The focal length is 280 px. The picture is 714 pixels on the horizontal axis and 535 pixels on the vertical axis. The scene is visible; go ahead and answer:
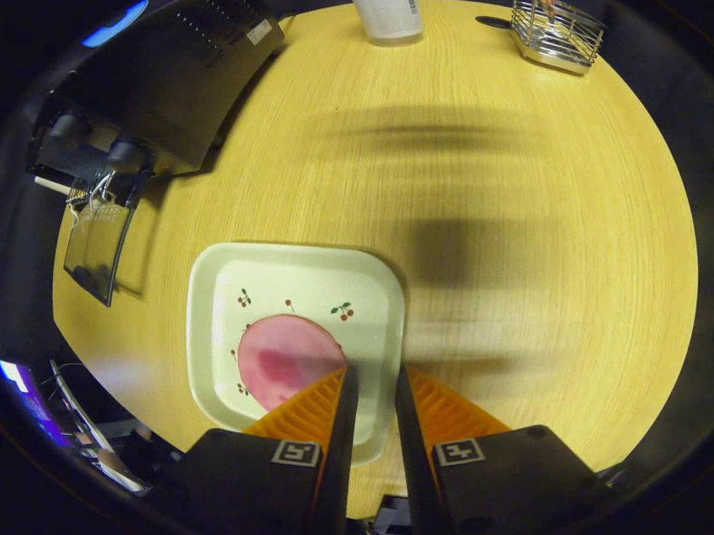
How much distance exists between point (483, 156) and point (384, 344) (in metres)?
0.140

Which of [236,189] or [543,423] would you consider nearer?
[543,423]

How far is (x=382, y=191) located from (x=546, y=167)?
0.106 meters

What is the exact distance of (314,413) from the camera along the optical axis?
9.8cm

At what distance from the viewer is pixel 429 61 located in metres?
0.159

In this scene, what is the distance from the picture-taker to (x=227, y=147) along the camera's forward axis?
0.691 feet

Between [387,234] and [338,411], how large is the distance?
108 mm

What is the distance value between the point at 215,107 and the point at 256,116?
1.66 inches

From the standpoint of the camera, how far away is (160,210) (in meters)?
0.231

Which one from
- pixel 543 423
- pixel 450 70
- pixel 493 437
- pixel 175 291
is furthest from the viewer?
pixel 175 291

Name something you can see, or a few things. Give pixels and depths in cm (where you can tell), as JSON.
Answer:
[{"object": "small wire basket", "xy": [557, 30]}, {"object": "pale square plate", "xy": [367, 288], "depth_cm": 15.1}, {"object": "black toaster oven", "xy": [183, 76]}]

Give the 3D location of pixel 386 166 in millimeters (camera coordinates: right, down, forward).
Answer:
(18, -72, 159)

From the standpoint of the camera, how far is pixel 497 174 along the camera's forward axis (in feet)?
0.455

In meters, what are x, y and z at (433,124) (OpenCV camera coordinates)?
(0.048, -0.108, 0.153)

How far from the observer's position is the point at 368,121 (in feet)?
0.543

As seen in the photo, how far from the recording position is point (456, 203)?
144 mm

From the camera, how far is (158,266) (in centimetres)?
22.0

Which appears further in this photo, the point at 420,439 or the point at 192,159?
the point at 192,159
